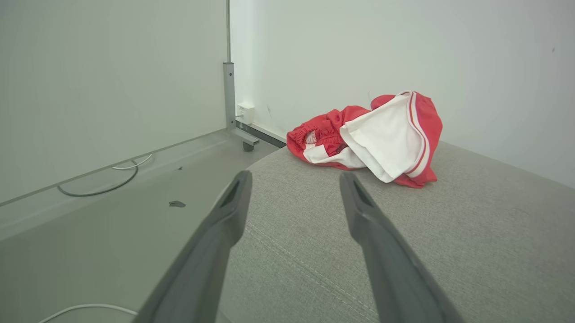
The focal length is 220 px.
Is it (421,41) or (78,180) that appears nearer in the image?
(421,41)

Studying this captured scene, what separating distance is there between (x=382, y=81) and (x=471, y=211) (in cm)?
57.4

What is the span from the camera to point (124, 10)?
0.621 metres

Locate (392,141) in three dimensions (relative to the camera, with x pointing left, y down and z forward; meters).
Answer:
(-0.156, -0.030, 0.323)

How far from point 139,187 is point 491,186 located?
3.120 ft

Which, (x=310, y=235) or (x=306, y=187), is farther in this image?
(x=306, y=187)

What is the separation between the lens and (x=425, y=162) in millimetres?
303

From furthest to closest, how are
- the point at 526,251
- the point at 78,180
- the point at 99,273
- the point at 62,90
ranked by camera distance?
the point at 78,180 → the point at 62,90 → the point at 99,273 → the point at 526,251

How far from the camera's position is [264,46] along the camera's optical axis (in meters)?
0.979

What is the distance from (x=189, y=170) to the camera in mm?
895

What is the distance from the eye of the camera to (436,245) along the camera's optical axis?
0.785ft

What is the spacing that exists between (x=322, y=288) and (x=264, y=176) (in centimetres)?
18.2

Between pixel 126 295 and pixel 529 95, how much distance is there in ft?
3.541

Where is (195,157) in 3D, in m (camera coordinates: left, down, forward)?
(0.412, -0.018, 0.984)

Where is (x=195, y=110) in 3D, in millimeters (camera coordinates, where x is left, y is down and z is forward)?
(379, -210, 911)

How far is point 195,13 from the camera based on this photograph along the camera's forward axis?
2.556 feet

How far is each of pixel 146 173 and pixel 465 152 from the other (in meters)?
0.993

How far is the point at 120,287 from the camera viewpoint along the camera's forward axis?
45.7cm

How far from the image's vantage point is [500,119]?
0.581m

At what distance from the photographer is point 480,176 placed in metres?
0.346

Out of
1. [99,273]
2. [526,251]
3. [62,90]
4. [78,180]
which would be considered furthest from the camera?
[78,180]

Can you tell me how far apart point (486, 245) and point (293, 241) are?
22.3 centimetres

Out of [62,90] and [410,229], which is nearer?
[410,229]
